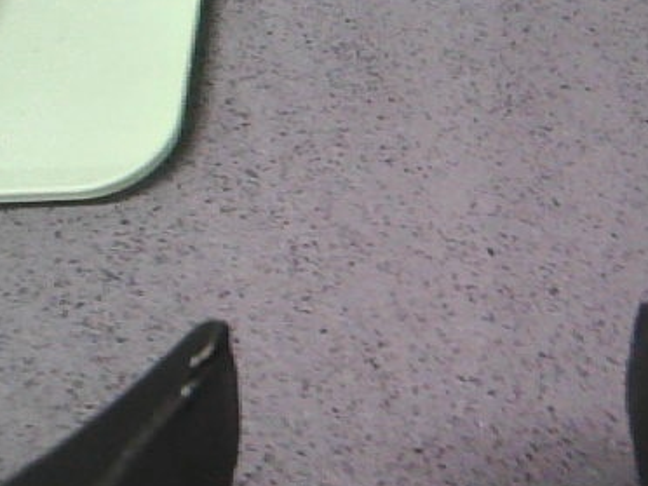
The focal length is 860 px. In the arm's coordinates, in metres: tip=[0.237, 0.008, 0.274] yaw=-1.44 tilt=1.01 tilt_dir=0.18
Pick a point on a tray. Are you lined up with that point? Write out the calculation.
Tray: at (42, 82)
Where the gripper would land if lowered vertically: below the picture
Offset right in the picture ~ -0.179 m
Offset up in the picture ~ 0.198 m
Picture right, in the arm's axes = (cos(yaw), sin(yaw)) = (cos(-1.44), sin(-1.44)) = (0.130, -0.991)
Picture up, in the arm's axes = (-sin(yaw), cos(yaw)) = (0.991, 0.130)
Move = offset right * picture right + offset up * picture up = -0.179 * (0.130, -0.991) + 0.198 * (0.991, 0.130) = (0.173, 0.203) m
New position = tip + move = (0.237, 0.008) + (0.173, 0.203) = (0.410, 0.211) m
Length of the move = sqrt(0.173**2 + 0.203**2) = 0.267 m
Lined up (within 0.02 m)? 0.267 >= 0.02, so no
